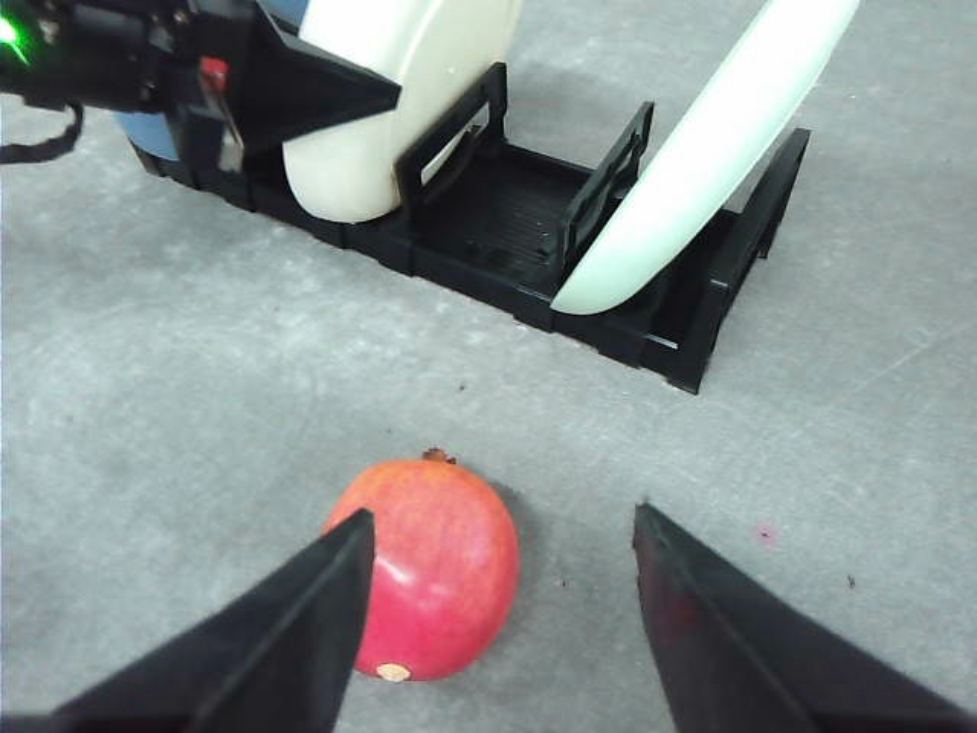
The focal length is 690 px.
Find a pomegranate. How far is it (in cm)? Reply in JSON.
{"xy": [429, 567], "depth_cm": 23.0}
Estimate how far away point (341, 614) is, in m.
0.103
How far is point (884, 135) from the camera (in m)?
0.458
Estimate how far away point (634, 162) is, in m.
0.396
